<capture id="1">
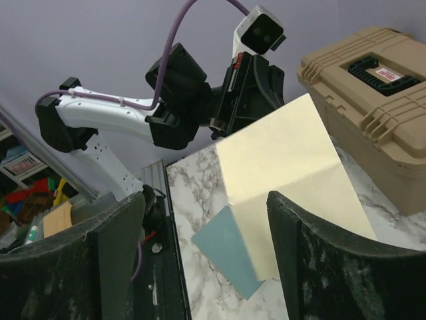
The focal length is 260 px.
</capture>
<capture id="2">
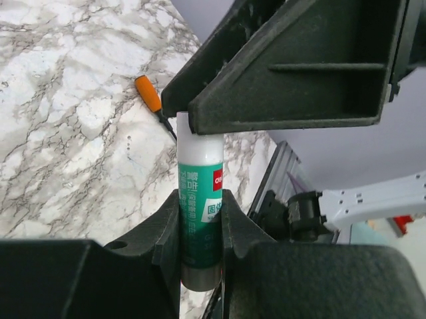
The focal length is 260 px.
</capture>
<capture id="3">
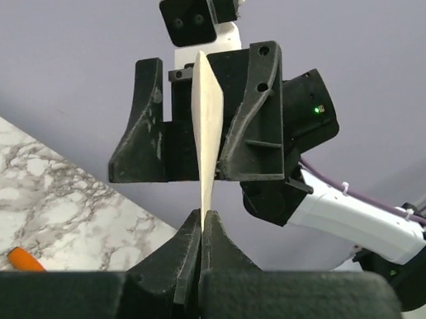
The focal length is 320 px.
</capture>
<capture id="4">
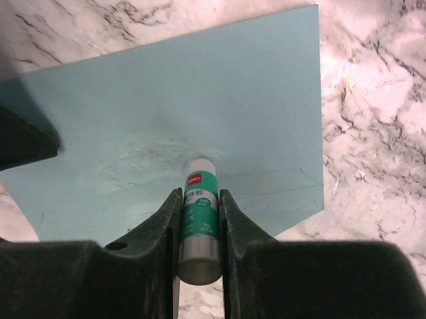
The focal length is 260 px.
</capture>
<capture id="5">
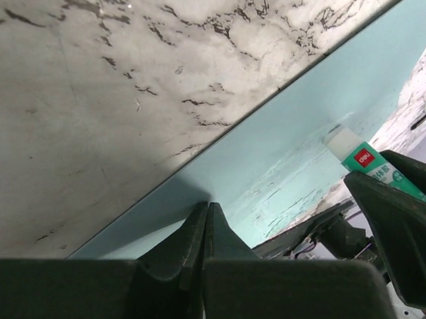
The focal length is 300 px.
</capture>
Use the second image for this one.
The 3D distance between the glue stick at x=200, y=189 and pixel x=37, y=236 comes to 27.4 cm.
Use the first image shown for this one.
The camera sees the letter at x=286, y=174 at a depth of 22.2 cm.
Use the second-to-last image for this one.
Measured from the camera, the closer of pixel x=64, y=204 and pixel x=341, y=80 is pixel x=341, y=80.
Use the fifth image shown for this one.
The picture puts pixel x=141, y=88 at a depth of 7.6 cm.
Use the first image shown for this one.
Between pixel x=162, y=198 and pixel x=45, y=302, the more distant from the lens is pixel x=162, y=198.
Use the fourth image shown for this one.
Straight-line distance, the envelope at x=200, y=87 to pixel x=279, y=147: 6.3 cm.
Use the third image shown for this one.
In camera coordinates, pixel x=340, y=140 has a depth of 67.9 cm.
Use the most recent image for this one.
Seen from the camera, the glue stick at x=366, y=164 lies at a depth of 16.9 cm.
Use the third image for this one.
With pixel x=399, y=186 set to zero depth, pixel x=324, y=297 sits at -67.3 cm.
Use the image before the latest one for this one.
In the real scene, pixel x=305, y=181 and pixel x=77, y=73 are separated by 16.0 cm, point to point.
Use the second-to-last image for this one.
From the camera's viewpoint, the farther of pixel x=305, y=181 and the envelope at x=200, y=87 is pixel x=305, y=181.
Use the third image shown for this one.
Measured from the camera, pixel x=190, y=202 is 79.9 cm away.
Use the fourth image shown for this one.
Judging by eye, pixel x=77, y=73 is 14.8 cm from the camera.
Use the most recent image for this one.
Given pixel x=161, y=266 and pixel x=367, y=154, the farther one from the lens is pixel x=367, y=154.
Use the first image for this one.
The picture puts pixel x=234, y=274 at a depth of 57.8 cm.
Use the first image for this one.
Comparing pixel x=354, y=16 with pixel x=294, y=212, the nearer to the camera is pixel x=294, y=212.
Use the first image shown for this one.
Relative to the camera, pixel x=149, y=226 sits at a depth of 73.3 cm.
